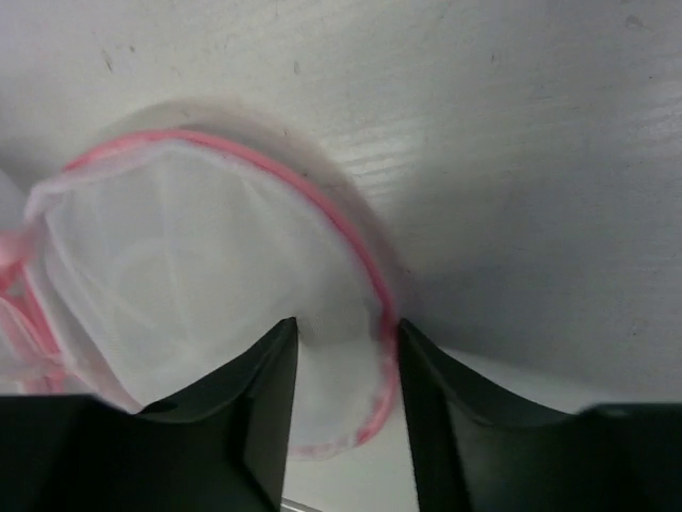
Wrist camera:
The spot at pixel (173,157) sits 13.9 cm from the camera.
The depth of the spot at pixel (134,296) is 18.3 cm.
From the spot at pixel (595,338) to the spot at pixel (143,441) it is 11.6 cm.
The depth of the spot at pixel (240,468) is 6.8 cm.
